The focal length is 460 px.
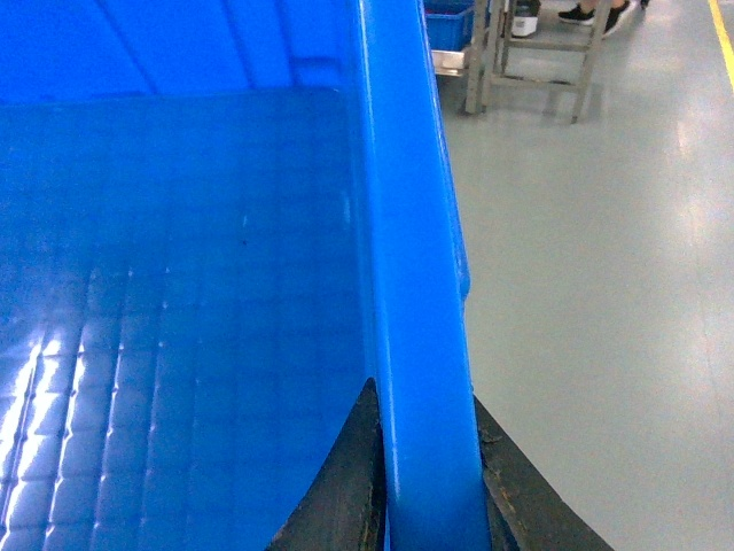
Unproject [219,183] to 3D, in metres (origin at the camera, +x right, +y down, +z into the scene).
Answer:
(-0.093, -0.061, 0.276)

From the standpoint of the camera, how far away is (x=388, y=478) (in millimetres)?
76

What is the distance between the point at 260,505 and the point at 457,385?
0.567ft

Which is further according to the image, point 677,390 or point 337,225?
point 677,390

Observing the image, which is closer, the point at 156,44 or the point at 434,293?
the point at 434,293

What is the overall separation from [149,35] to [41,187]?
115mm

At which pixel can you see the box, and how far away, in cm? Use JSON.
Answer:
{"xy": [173, 288], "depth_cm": 25.6}

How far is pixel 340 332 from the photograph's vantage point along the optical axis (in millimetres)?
242

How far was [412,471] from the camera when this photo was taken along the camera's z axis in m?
0.074

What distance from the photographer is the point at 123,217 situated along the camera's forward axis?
27.2 cm

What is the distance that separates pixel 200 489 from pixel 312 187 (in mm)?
171

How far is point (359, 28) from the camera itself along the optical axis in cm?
10.8

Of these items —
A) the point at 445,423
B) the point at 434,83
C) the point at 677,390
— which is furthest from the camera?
the point at 677,390

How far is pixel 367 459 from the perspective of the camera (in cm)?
7.4

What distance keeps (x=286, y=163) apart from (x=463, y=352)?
0.739 feet

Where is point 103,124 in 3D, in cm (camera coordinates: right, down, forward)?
(-17.3, -10.3, 29.3)

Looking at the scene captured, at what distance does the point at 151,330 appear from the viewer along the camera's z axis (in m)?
0.249

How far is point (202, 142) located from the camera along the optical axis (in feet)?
0.937
